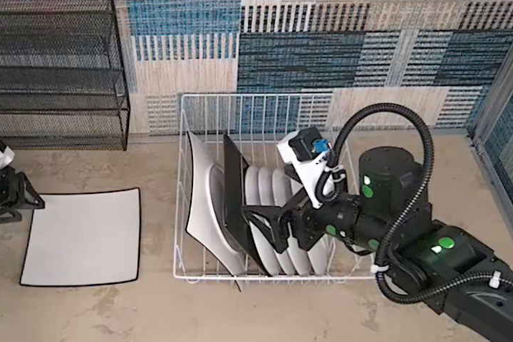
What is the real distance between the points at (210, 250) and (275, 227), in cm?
20.9
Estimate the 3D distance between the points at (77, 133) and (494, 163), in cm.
94.5
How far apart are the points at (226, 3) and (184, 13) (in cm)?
8.0
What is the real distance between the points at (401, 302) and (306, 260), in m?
0.336
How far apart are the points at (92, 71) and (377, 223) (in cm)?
72.6
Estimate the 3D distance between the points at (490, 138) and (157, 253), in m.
0.804
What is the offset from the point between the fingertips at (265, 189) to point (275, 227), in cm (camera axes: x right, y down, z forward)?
0.2, 4.6, -9.3
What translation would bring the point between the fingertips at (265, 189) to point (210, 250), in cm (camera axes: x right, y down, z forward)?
-7.4, 9.5, 9.6
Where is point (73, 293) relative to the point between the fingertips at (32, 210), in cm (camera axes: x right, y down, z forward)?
7.3, 15.0, 0.3
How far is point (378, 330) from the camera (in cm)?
94.0
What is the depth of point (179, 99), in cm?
119.1
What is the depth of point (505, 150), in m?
1.179
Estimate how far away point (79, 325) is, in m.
0.956
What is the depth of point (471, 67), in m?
1.140
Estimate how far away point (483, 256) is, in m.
0.547
